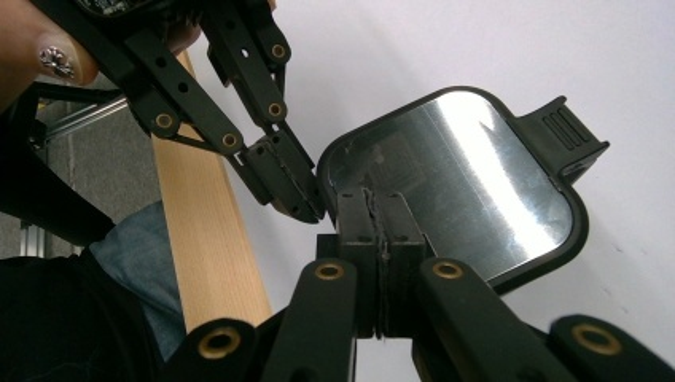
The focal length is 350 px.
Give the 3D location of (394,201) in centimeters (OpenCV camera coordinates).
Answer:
(1.6, 0.3, 9.7)

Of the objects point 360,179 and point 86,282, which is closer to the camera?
point 360,179

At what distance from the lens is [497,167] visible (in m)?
0.12

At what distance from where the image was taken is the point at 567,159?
0.379 feet

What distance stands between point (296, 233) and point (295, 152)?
84 millimetres

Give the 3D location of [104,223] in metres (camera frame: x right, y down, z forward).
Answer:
(-0.264, 0.038, 0.390)

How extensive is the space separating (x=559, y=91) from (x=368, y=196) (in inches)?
7.24

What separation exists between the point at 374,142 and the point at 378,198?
36 millimetres

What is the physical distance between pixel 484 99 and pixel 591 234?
0.11 metres

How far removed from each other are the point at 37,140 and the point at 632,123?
5.155 ft

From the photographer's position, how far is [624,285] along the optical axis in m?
0.17

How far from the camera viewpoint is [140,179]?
107.2cm

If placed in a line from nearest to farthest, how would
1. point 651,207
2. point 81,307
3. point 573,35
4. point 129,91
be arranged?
point 129,91, point 651,207, point 573,35, point 81,307

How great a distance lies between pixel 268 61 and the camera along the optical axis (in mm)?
136

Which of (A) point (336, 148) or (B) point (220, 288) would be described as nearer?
(A) point (336, 148)

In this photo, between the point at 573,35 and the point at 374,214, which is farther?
the point at 573,35

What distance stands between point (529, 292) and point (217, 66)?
188 mm

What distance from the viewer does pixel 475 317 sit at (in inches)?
2.23

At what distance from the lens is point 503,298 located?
0.18 meters

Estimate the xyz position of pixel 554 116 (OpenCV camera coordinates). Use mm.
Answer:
(77, -26, 122)

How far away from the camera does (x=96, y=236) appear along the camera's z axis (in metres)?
0.38

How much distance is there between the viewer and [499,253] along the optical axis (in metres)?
0.11

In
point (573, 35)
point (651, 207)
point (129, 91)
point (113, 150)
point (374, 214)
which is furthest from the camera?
point (113, 150)
